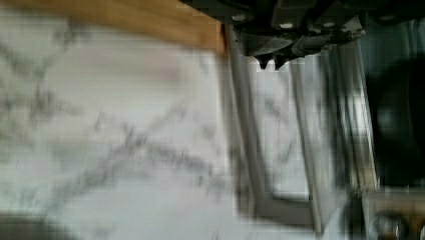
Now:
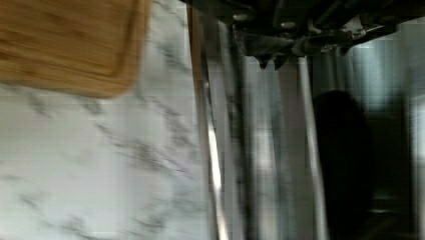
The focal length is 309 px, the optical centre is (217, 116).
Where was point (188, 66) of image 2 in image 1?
hidden
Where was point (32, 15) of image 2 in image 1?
out of view
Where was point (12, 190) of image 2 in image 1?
[194, 124]
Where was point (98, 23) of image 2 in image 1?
out of view
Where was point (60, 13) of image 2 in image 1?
out of view
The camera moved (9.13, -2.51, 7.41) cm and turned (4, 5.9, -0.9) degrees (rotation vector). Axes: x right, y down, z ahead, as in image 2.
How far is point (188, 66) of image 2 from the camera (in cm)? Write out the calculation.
Match in image 1: hidden, so can't triangulate
Depth ≈ 34.0 cm
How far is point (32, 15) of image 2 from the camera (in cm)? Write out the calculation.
Match in image 1: out of view, so can't triangulate
Depth ≈ 22.0 cm
